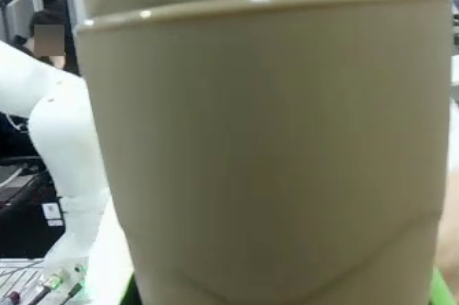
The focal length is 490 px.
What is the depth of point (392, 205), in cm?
7.1
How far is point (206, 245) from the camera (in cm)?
7.0
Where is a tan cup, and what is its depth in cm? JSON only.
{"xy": [271, 126], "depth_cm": 6.2}
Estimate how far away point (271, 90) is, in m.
0.061
